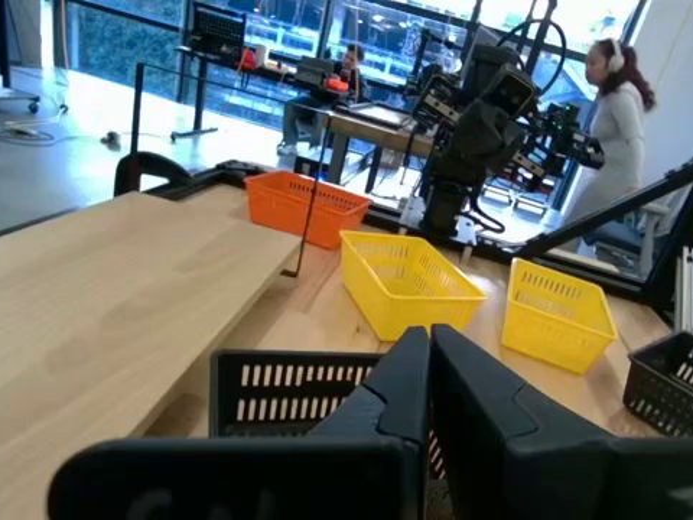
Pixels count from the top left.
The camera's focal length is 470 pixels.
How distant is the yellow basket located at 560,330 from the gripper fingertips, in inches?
15.7
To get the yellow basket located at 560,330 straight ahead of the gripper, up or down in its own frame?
down
